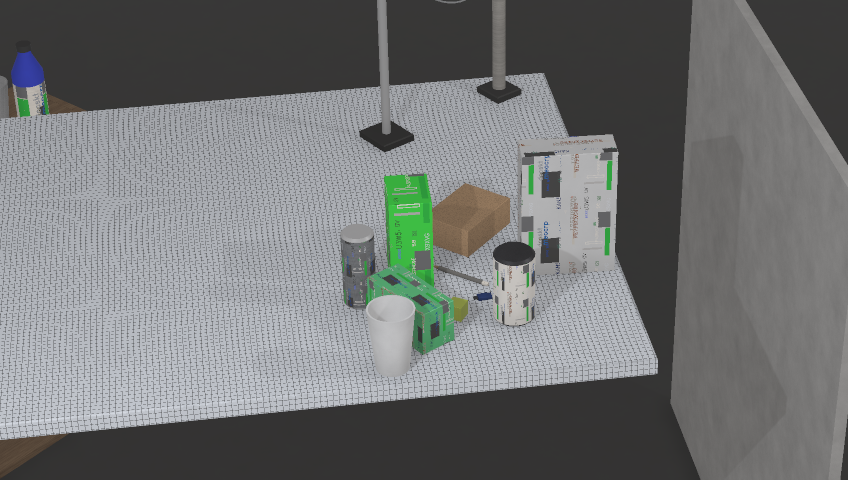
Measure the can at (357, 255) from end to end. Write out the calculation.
Real size ≈ 14.0 cm
Edges: (356, 224), (361, 309)
Size in pixels = √((361 − 356)² + (309 − 224)²) = 85 px
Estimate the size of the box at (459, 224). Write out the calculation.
Real size ≈ 14.0 cm
Edges: (435, 245), (497, 194)
Size in pixels = √((497 − 435)² + (245 − 194)²) = 80 px
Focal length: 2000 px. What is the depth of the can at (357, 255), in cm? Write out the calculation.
Distance from the camera = focal length × real size / size in pixels = 2000 × 14.0 / 85 = 329.4 cm
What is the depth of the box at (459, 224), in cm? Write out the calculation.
Distance from the camera = focal length × real size / size in pixels = 2000 × 14.0 / 80 = 350.0 cm
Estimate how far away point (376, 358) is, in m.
3.035
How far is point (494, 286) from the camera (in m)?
3.126
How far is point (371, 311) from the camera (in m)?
3.026
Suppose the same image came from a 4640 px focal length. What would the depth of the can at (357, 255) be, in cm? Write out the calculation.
Distance from the camera = focal length × real size / size in pixels = 4640 × 14.0 / 85 = 764.2 cm
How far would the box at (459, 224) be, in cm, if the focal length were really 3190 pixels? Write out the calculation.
Distance from the camera = focal length × real size / size in pixels = 3190 × 14.0 / 80 = 558.2 cm
